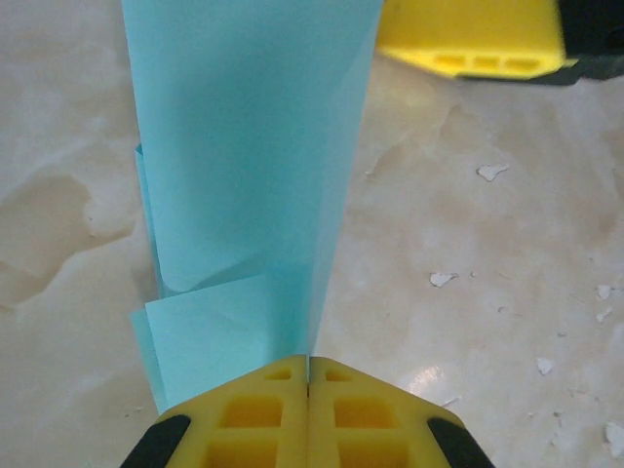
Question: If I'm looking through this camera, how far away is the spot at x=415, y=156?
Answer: 14.7 cm

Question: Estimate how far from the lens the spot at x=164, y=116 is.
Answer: 11.8 cm

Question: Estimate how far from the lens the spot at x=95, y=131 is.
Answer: 11.3 cm

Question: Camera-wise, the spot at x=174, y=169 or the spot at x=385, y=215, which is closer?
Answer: The spot at x=174, y=169

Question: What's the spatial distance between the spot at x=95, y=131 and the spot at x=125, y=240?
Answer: 3.4 cm

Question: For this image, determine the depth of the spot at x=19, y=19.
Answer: 11.3 cm

